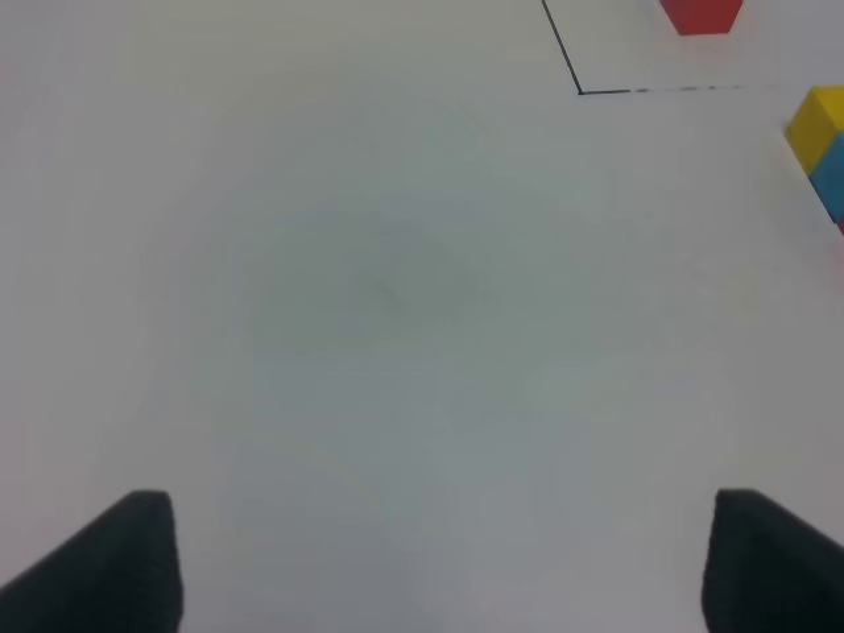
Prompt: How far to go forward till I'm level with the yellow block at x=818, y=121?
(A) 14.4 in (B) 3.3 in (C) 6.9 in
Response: (A) 14.4 in

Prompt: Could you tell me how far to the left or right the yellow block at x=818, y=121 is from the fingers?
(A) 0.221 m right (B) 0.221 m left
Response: (A) 0.221 m right

